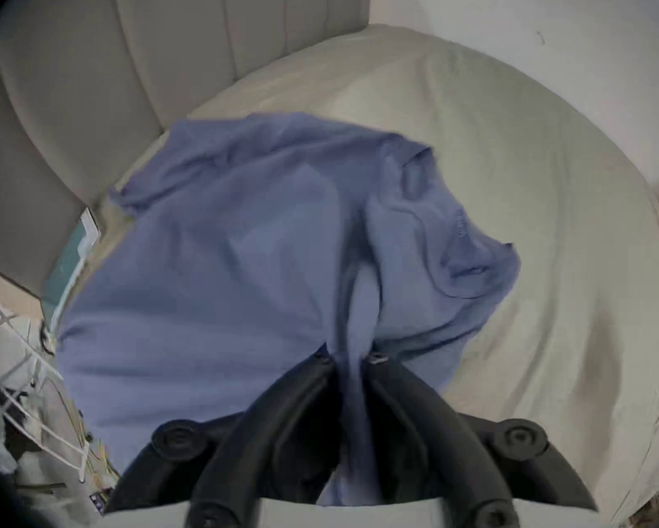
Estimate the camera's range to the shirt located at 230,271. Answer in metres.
0.169 m.
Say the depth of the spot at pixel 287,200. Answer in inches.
7.3 in.
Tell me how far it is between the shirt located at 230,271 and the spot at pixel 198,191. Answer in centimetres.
9.2 cm.
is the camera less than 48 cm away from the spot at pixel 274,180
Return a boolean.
True
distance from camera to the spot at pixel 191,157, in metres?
0.207 m.
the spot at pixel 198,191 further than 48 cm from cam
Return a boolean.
False
